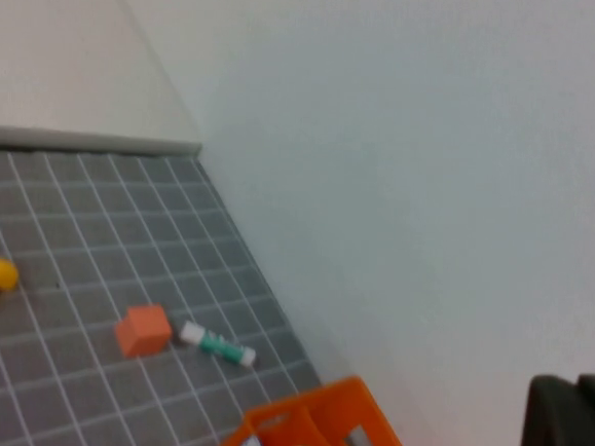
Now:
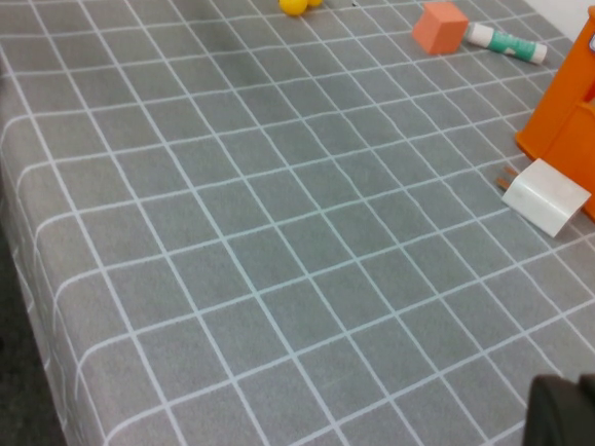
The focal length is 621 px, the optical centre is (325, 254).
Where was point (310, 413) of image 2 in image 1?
out of view
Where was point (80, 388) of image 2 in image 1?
out of view
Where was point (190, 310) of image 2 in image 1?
out of view
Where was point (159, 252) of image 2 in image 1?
out of view
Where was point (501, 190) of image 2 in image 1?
out of view
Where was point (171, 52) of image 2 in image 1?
out of view
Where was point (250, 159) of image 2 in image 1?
out of view
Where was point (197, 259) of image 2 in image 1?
out of view
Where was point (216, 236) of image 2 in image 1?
out of view
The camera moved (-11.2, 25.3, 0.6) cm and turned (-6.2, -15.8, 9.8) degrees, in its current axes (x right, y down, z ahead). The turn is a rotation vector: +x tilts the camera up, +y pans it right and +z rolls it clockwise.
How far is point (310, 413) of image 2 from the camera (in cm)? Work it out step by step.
Match in image 1: out of view, so can't triangulate
Estimated depth ~ 35.4 cm
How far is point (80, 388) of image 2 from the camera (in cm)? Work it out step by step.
Match in image 1: out of view, so can't triangulate
Estimated depth ~ 34.5 cm
